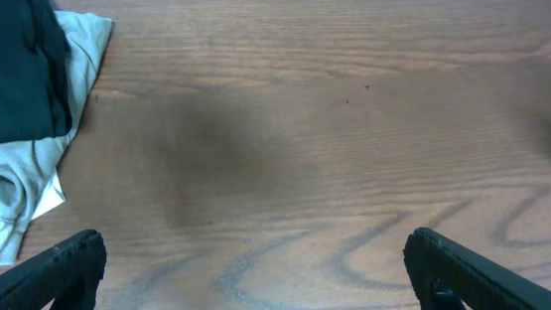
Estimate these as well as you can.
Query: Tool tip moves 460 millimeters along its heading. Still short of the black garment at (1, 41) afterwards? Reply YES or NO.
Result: NO
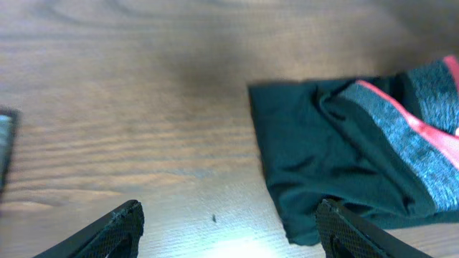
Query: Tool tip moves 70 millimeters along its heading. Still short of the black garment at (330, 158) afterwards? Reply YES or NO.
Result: YES
